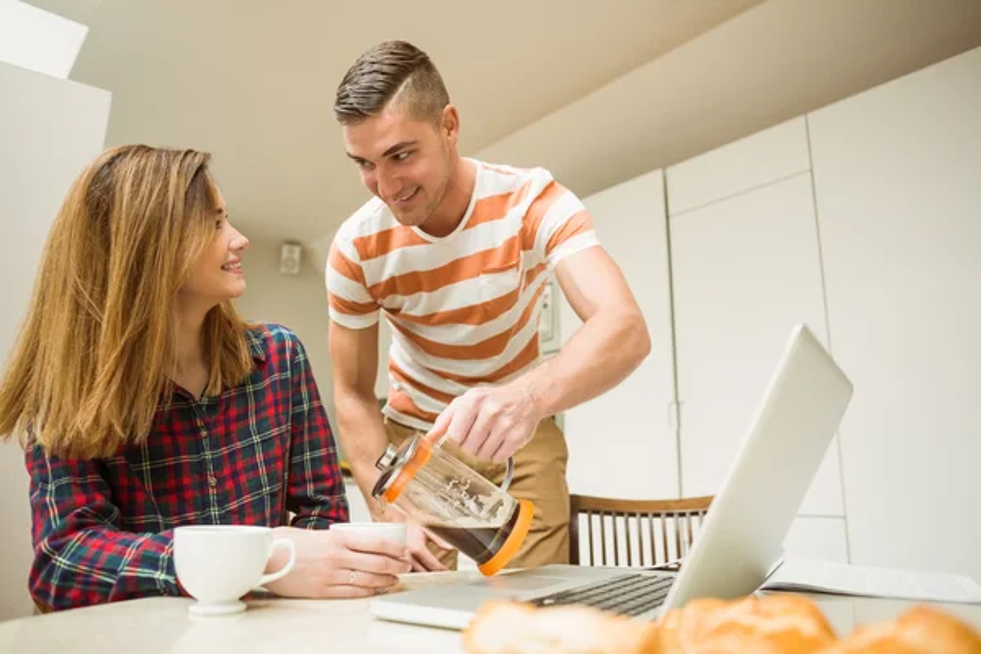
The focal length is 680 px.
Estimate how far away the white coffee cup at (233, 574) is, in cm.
54.9
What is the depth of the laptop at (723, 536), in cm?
50.1
